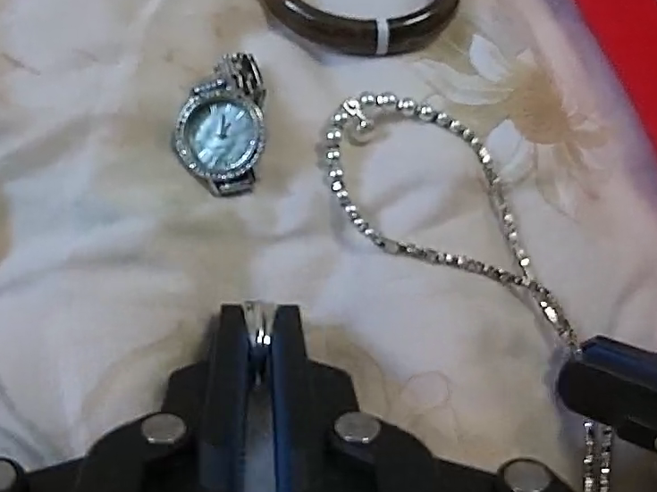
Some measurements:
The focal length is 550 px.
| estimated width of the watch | 1 in |
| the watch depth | 6 in |
